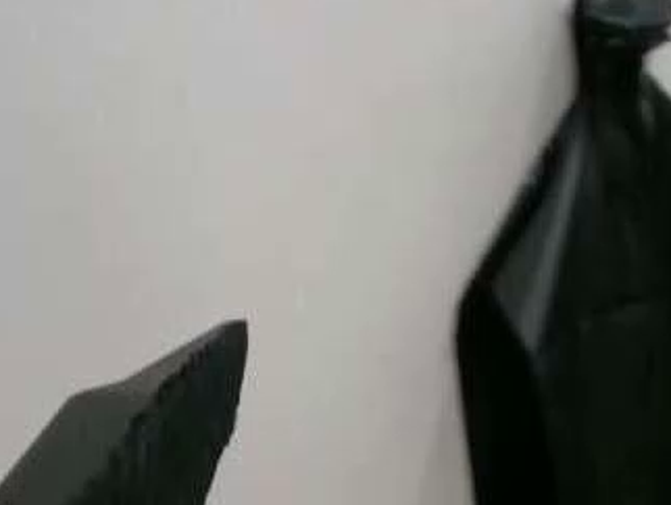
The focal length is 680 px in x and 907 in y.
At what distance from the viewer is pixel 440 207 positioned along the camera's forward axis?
432 mm

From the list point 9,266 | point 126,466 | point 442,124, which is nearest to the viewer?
point 126,466

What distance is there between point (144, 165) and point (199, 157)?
27 millimetres

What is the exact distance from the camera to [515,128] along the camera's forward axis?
45.5 cm

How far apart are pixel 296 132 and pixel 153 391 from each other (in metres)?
0.313

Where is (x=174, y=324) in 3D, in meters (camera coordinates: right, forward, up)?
(-0.083, 0.376, -0.030)

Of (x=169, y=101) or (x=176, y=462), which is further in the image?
(x=169, y=101)

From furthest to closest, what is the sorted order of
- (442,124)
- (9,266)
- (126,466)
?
(442,124) → (9,266) → (126,466)

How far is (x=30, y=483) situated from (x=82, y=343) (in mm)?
288

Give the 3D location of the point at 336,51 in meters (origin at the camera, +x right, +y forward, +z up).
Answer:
(0.003, 0.418, 0.088)

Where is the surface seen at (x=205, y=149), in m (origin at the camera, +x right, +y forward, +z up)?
(-0.067, 0.389, 0.040)

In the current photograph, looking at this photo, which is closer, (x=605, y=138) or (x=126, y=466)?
(x=126, y=466)

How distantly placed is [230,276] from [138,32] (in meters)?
0.104

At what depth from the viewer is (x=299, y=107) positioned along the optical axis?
407 millimetres

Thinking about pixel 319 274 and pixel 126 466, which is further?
pixel 319 274

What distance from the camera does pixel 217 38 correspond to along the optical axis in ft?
1.299

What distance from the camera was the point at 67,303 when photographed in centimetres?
36.1

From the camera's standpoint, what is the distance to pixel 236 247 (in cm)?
39.0

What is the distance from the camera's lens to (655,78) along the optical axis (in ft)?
1.641

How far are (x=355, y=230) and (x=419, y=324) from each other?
0.060 m

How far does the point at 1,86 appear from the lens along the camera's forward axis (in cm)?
36.1

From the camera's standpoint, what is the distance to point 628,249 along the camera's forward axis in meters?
0.444

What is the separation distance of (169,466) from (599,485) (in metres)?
0.373
